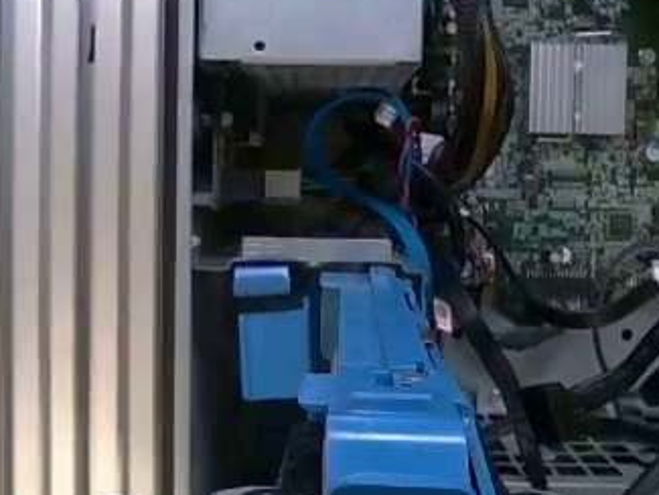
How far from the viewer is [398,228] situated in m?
0.28

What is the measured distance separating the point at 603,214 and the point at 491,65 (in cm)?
12.0

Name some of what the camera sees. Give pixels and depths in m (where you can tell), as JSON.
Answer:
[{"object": "blue wire", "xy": [317, 145]}, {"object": "blue carrier handle", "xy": [400, 471], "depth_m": 0.107}]

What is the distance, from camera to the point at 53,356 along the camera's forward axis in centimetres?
39.8

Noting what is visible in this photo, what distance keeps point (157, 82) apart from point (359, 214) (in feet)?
0.49

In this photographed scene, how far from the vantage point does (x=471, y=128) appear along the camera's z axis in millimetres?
295

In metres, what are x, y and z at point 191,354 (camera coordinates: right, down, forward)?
(-0.039, 0.030, 0.228)

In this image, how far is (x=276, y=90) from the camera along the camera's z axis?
0.28m

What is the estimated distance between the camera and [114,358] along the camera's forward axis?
398mm

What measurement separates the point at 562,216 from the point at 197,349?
195 millimetres

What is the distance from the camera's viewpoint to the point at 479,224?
1.212 ft

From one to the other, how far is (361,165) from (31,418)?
8.70 inches

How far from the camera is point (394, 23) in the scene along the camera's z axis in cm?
22.1

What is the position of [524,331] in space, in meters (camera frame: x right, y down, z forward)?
(0.089, 0.038, 0.372)

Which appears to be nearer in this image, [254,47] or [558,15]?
[254,47]

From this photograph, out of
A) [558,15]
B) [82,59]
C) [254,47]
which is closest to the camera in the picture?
[254,47]

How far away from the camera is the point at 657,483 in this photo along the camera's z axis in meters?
0.20

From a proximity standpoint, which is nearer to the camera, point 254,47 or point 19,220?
point 254,47
